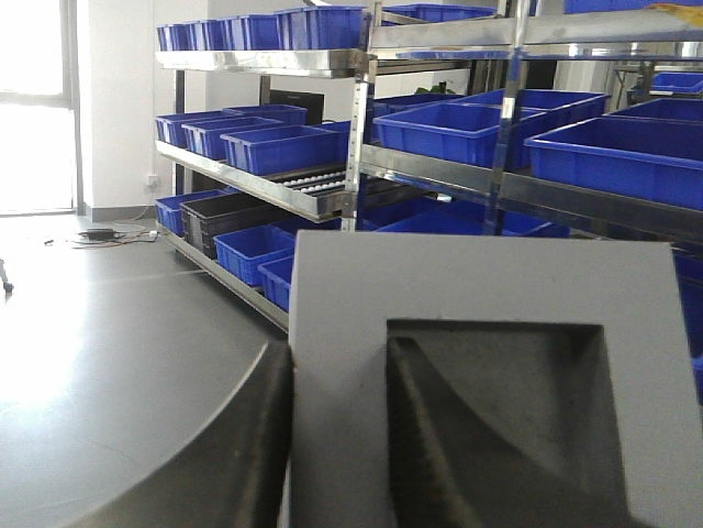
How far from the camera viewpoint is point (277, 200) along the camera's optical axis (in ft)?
7.722

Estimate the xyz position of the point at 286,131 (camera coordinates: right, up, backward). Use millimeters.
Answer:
(-286, 564, -2827)

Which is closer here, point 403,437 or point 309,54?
point 403,437

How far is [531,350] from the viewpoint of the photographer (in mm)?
118

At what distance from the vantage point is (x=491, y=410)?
0.416ft

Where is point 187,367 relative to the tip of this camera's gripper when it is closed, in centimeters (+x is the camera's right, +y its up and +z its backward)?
(-51.4, -39.7, -170.1)

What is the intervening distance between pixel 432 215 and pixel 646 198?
0.912 metres

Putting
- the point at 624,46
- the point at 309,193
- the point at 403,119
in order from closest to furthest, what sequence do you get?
the point at 624,46
the point at 403,119
the point at 309,193

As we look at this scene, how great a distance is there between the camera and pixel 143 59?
421.0cm

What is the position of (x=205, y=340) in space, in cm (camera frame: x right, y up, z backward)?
(-49.6, -36.9, -199.8)

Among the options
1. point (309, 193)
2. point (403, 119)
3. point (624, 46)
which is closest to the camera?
point (624, 46)

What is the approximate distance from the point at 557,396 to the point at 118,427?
164.6cm

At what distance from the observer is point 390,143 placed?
1.918 m

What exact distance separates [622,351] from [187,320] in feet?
7.064

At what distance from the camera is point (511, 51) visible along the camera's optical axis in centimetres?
149.0

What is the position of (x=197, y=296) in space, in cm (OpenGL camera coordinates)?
(-62.3, -24.5, -235.7)

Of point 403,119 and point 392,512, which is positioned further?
point 403,119

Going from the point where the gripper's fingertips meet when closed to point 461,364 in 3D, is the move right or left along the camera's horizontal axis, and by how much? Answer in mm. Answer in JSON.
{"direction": "right", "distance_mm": 26}

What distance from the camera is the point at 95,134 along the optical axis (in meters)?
3.864

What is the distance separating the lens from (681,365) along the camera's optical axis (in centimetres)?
11.2

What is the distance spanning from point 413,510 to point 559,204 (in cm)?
141.8

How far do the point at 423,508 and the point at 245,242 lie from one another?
2926mm

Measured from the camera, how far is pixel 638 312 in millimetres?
115

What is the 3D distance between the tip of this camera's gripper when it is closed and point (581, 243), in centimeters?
6.2

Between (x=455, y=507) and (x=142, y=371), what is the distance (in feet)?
6.180

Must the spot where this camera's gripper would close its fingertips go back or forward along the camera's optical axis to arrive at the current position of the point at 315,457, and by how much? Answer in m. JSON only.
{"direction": "back", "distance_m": 0.019}

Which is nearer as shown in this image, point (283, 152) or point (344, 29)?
point (344, 29)
